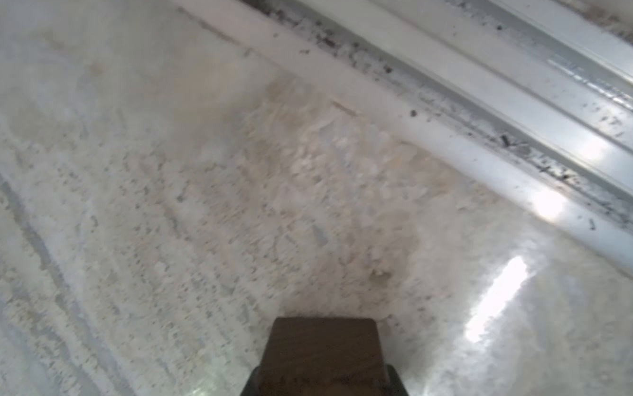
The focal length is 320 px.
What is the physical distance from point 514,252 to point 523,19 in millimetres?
81

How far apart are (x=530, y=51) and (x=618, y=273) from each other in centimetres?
7.4

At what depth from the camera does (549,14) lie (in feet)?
0.365

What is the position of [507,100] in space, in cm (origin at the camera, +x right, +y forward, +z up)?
(5.8, 9.6, 2.8)

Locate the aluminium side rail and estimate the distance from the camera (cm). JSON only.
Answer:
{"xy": [526, 102], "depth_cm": 9.5}

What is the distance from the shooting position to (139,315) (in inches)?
4.17

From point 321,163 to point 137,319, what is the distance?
7.7 centimetres

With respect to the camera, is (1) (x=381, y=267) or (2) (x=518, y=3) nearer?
(1) (x=381, y=267)

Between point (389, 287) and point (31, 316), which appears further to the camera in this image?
point (31, 316)

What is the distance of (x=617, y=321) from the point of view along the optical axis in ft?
0.277

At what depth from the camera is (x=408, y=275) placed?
9.0 cm

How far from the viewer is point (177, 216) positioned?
0.327 ft

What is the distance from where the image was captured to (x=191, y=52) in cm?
9.2

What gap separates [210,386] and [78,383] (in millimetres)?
50

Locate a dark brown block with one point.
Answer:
[325, 369]

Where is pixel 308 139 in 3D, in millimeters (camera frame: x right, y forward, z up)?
(-2, 91, 15)

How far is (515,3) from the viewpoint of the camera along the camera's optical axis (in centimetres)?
11.3

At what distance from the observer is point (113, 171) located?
3.97 inches
